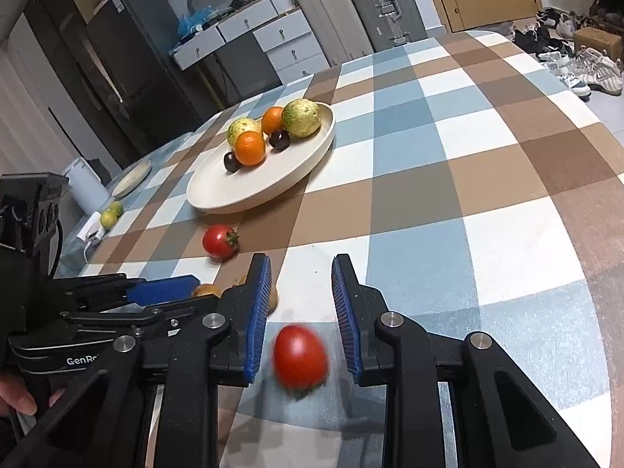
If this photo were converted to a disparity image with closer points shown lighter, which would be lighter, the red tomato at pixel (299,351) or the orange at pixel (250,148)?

the red tomato

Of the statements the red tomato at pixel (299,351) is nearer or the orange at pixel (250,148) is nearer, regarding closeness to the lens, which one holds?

the red tomato is nearer

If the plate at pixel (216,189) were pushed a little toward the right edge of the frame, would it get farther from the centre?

no

